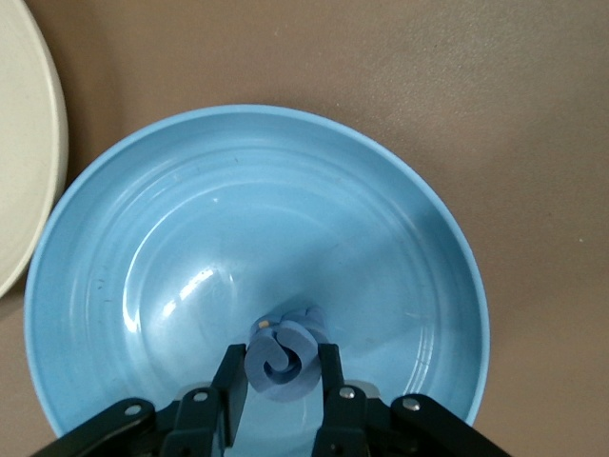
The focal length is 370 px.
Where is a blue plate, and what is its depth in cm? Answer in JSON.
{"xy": [191, 239], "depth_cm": 17.6}
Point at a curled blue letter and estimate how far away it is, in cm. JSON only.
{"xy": [283, 362], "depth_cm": 14.3}
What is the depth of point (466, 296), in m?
0.15
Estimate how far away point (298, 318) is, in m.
0.17
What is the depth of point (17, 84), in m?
0.17
